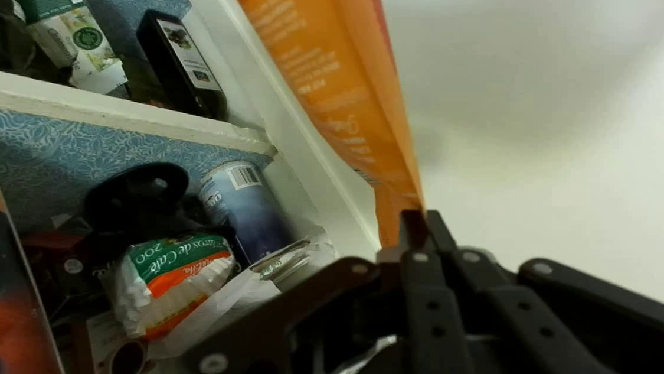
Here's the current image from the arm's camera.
### Could you estimate how far the spot at pixel (126,22) is from the camera?
[A] 1.52 meters [B] 1.01 meters [C] 0.67 meters
C

### If I'm looking through this camera, how far away is the spot at pixel (14,114)?
[A] 0.73 meters [B] 0.34 meters
B

### Estimate depth: the spot at pixel (54,201).
[A] 0.44 meters [B] 0.66 meters [C] 0.98 meters
A

### Please tell me whether the spot at pixel (514,155) or the spot at pixel (156,19) is farther from the camera.
[A] the spot at pixel (156,19) [B] the spot at pixel (514,155)
A

### What's the camera's distance to the spot at pixel (398,182)?
[A] 0.16 meters [B] 0.02 meters [C] 0.05 meters [D] 0.09 meters
A

